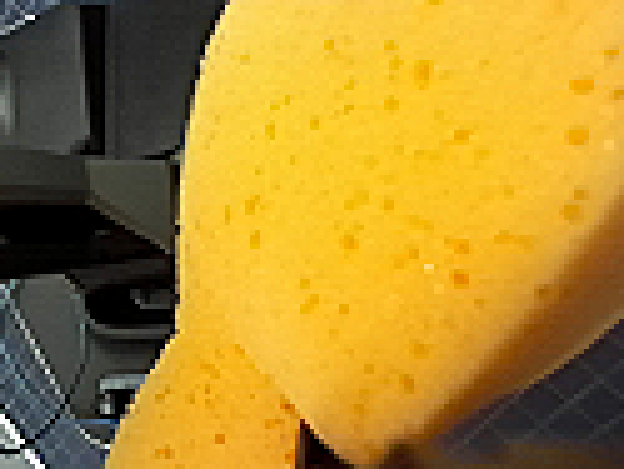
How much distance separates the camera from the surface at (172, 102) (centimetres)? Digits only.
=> 48.7
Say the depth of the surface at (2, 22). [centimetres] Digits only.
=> 87.4
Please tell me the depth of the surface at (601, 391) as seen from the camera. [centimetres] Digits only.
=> 65.4
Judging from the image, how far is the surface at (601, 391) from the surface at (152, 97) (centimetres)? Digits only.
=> 72.5
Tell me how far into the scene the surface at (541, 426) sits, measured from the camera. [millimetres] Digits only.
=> 675
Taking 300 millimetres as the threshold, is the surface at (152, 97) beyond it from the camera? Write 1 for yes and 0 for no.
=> 1
